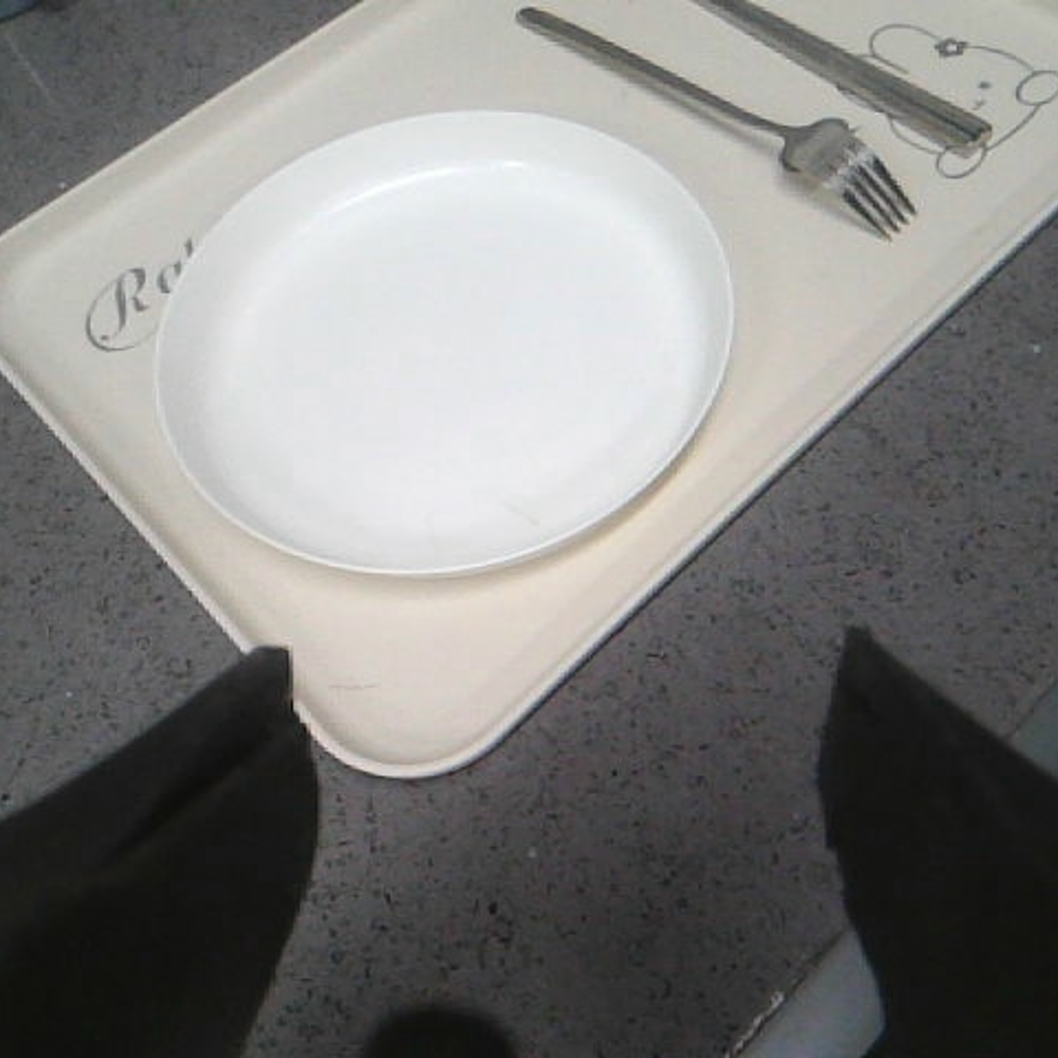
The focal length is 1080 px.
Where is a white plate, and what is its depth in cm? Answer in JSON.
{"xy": [446, 340], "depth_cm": 36.4}
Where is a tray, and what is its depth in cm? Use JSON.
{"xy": [422, 671], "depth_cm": 30.5}
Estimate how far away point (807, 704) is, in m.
0.289
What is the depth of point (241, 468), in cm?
34.1
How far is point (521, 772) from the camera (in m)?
0.288
